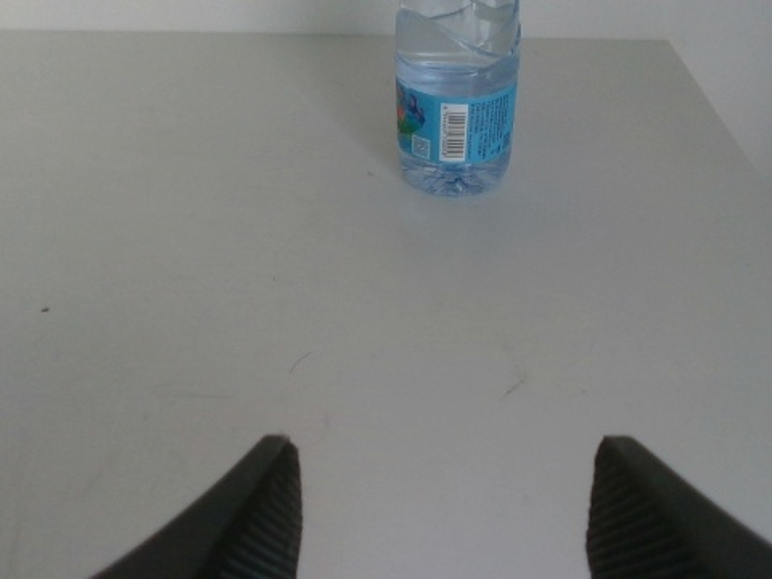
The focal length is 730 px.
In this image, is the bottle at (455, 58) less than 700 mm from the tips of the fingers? yes
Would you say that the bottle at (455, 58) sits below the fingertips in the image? no
